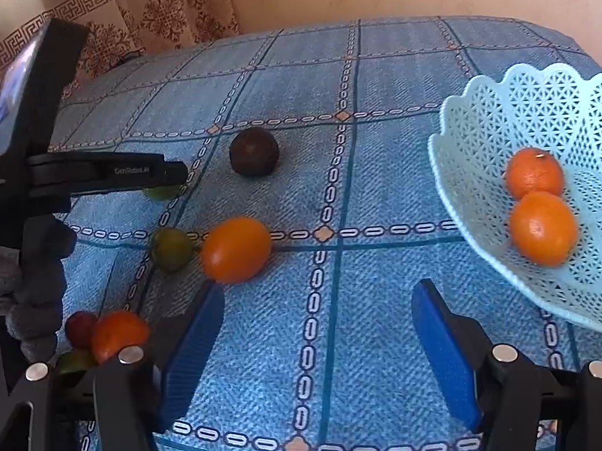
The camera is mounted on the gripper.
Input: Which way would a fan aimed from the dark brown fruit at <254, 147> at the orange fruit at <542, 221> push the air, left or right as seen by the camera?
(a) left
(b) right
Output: b
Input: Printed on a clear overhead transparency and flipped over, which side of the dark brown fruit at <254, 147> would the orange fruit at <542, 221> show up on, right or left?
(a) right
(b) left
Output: b
